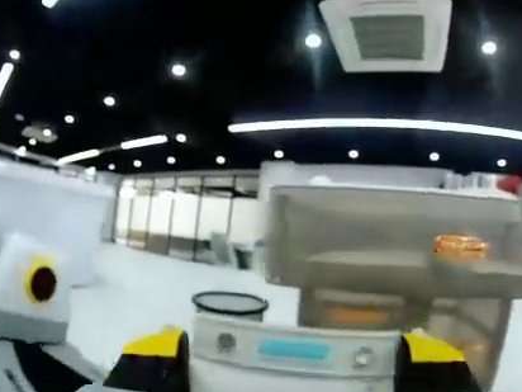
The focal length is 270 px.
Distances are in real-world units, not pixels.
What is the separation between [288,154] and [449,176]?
3174 mm

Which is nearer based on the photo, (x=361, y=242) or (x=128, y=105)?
(x=361, y=242)

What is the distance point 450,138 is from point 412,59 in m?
2.513

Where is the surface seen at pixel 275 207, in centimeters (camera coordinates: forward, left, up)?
(15.9, -0.9, -0.7)

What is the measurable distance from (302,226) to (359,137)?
14.728ft

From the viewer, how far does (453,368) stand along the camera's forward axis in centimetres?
6.1

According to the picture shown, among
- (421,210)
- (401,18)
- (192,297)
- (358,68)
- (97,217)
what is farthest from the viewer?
(358,68)

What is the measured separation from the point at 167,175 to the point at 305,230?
6.455 meters

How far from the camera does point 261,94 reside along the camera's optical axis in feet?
10.809

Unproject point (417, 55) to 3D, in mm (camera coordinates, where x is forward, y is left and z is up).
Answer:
(1761, -1264, 1224)

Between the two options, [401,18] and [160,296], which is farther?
[401,18]

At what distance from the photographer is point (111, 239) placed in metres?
6.017

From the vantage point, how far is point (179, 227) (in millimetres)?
5908

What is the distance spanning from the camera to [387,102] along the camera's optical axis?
2976mm

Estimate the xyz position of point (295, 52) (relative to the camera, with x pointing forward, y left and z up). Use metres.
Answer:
(2.429, -0.308, 1.451)

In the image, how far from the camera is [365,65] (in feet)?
6.910

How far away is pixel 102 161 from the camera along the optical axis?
5938 mm

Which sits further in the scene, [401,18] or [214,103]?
[214,103]

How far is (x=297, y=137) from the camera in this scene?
4.485 metres

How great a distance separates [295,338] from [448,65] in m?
3.024

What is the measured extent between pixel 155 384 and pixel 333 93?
3.361 metres

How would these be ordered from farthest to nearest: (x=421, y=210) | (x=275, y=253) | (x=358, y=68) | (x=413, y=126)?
(x=413, y=126)
(x=358, y=68)
(x=275, y=253)
(x=421, y=210)

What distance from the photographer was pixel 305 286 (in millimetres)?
145
